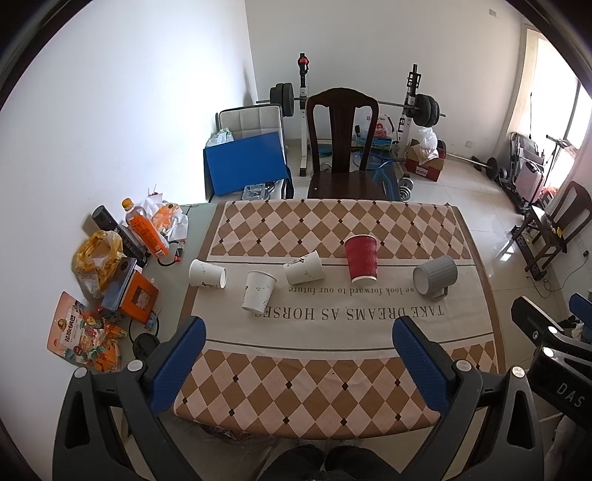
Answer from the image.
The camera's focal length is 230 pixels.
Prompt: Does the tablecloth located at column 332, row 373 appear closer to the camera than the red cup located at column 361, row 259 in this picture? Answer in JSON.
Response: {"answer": true}

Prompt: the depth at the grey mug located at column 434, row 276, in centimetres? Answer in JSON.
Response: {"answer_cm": 48.5}

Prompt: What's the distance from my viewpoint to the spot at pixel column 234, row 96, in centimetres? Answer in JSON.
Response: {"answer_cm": 143.4}

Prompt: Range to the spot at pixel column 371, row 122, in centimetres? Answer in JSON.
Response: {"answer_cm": 115.6}

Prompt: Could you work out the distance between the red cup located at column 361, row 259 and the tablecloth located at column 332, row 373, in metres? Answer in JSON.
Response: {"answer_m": 0.279}

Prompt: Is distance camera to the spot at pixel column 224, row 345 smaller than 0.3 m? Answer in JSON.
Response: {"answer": false}

